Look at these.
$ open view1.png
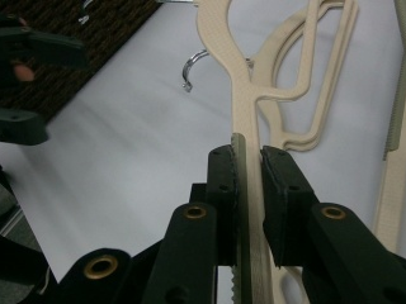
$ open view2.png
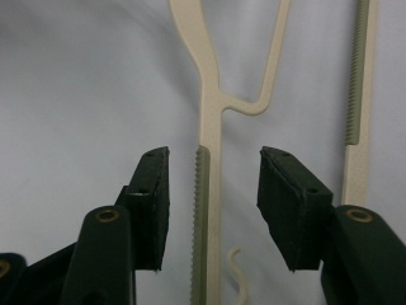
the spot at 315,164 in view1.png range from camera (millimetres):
191
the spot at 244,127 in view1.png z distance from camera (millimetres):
95
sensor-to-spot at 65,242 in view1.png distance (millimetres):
262
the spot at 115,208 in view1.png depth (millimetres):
255
